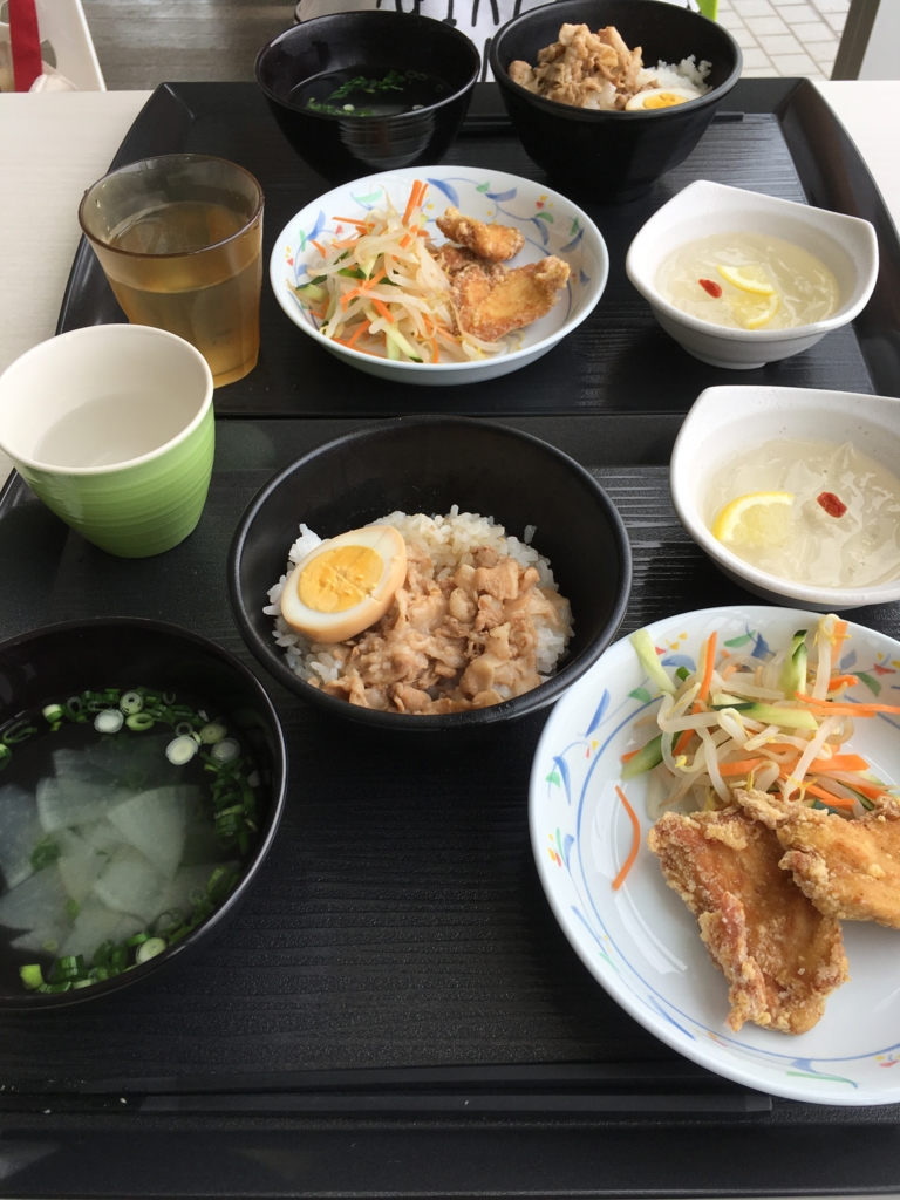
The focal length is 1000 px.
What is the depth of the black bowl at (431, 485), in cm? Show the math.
Edge pixels: (229, 573), (631, 573)
Real size ≈ 15.0 cm
Size in the image = 631 − 229 = 402 px
Distance = focal length × real size / size in the image = 1000 × 15.0 / 402 = 37.3 cm
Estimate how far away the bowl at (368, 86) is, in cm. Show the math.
Edge pixels: (256, 74), (478, 74)
Real size ≈ 13.2 cm
Size in the image = 478 − 256 = 222 px
Distance = focal length × real size / size in the image = 1000 × 13.2 / 222 = 59.5 cm
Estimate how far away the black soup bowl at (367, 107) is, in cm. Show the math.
Edge pixels: (255, 73), (478, 73)
Real size ≈ 13.3 cm
Size in the image = 478 − 255 = 223 px
Distance = focal length × real size / size in the image = 1000 × 13.3 / 223 = 59.6 cm
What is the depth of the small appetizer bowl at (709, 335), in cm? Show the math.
Edge pixels: (626, 268), (879, 268)
Real size ≈ 12.7 cm
Size in the image = 879 − 626 = 253 px
Distance = focal length × real size / size in the image = 1000 × 12.7 / 253 = 50.2 cm
